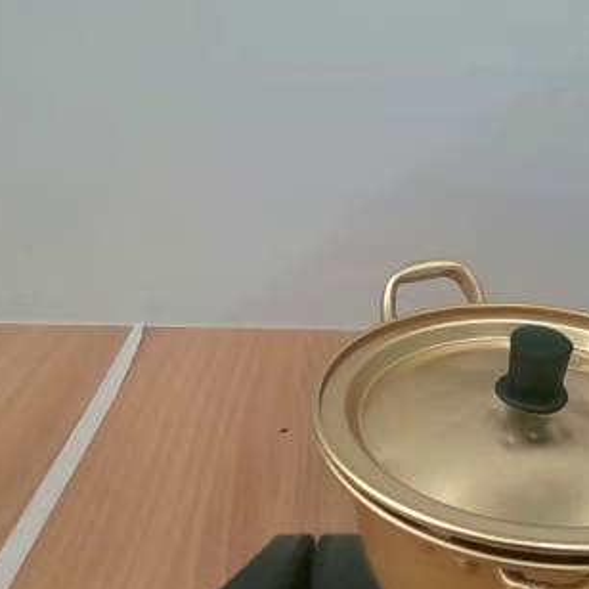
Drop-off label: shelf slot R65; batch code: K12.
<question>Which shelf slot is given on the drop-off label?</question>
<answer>R65</answer>
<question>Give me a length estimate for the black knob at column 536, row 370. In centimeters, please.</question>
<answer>3.1 cm</answer>
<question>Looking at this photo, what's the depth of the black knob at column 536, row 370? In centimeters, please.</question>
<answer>26.9 cm</answer>
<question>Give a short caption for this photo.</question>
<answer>Lidded pot on a wooden tabletop</answer>
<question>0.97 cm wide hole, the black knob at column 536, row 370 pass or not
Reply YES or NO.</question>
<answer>NO</answer>
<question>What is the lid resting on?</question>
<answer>The lid is resting on top of the pot.</answer>
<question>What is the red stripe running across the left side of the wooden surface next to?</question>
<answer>The stripe is white, not red; wood is on both sides.</answer>
